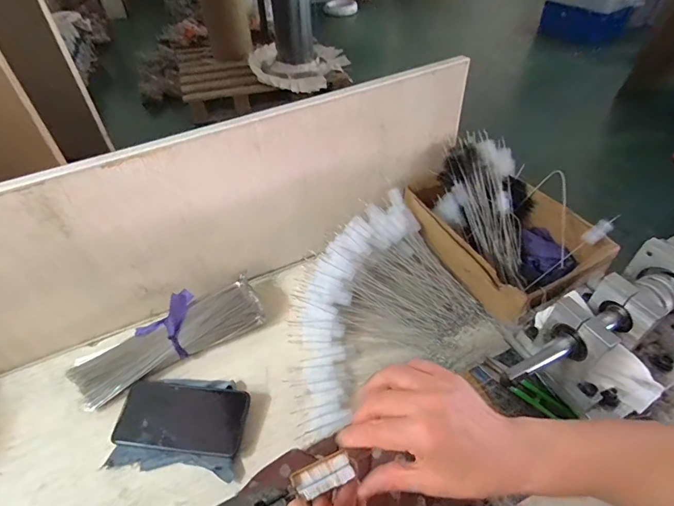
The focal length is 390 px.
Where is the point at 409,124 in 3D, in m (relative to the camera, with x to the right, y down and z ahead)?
(0.114, -0.203, 0.621)

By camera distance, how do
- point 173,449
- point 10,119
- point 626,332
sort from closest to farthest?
point 626,332 → point 173,449 → point 10,119

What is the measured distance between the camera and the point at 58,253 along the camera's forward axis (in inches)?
19.60

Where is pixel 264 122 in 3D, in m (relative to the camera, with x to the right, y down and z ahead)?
(-0.094, -0.170, 0.510)

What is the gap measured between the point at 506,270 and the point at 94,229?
58.0cm

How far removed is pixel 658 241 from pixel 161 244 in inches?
24.39

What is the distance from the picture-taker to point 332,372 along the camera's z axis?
1.730 ft

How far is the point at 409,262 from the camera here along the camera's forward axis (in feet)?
2.066

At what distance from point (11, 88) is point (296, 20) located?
6.520 ft

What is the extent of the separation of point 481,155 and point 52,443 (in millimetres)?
751

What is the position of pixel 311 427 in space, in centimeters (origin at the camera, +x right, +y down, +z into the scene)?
(-3.2, 21.6, 48.9)

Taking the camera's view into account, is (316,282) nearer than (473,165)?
Yes

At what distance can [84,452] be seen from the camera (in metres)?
0.488

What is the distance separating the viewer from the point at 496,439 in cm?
28.0

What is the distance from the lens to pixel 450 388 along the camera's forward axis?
0.297m

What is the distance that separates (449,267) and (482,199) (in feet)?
0.420

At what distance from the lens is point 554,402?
0.459 m

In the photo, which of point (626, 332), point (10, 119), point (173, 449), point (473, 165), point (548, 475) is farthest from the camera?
point (10, 119)

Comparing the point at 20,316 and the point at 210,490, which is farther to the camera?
the point at 20,316

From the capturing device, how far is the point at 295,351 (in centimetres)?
55.6

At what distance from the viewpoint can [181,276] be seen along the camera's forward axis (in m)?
0.603

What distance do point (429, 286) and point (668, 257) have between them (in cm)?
28.5

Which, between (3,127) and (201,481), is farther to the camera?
(3,127)
